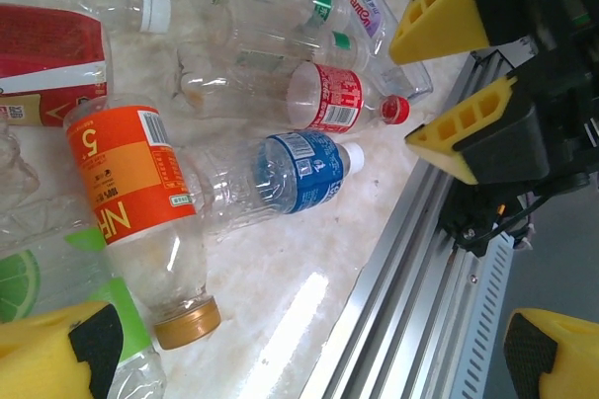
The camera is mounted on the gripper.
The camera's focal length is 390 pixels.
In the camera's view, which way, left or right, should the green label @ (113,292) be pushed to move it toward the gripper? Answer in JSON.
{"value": "right"}
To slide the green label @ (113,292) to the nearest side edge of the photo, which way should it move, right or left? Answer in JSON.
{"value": "left"}
